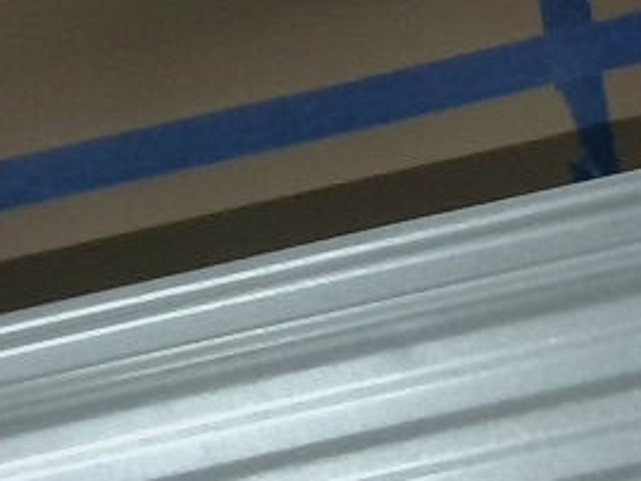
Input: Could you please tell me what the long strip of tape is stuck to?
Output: The tape is on a flat brown surface.
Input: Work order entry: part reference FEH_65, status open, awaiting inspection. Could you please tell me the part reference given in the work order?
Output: FEH_65
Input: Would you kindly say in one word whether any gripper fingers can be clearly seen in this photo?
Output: No
Input: For this image, determine the depth of the ribbed silver tray located at column 341, row 401. Roughly is fine.
Output: approximately 9 in
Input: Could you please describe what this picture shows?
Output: It shows a ridged, silvery metallic object in front of a brown surface marked with crossing strips of blue tape.
